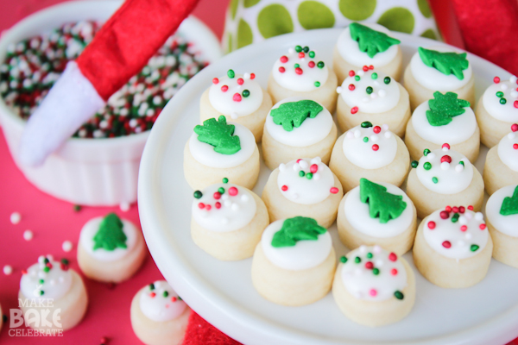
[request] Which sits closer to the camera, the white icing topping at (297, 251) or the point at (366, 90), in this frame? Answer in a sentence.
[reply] Comparing the white icing topping at (297, 251) with the point at (366, 90), the nearer to the camera is the white icing topping at (297, 251).
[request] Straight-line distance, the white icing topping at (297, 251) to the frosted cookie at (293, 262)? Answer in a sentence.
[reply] Between the white icing topping at (297, 251) and the frosted cookie at (293, 262), the distance is 0.004 m.
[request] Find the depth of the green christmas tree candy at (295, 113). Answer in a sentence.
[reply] The range from the camera to the green christmas tree candy at (295, 113) is 0.287 m.
